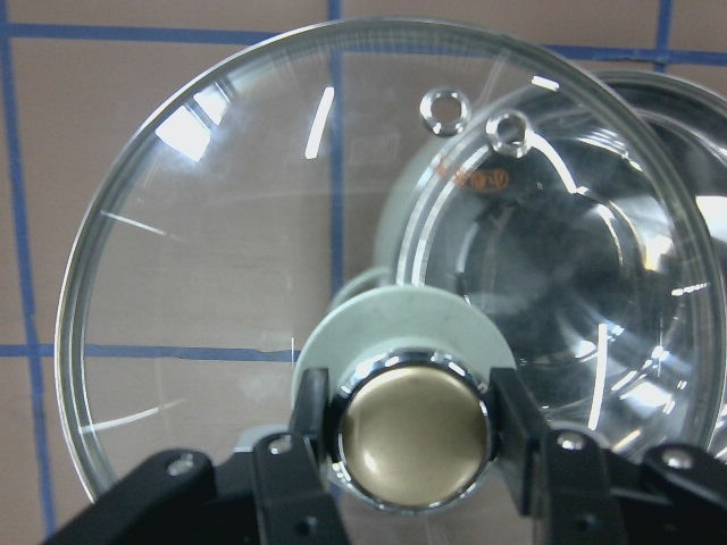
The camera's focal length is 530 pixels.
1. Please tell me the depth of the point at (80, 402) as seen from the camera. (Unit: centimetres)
Estimated at 19.5 cm.
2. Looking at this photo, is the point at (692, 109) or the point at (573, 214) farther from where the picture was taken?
The point at (692, 109) is the more distant one.
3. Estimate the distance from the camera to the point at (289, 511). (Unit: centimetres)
About 8.3 cm.
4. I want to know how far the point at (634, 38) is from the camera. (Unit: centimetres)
It's 38.9 cm away.
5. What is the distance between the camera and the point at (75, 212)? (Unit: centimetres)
39.7 cm, roughly.
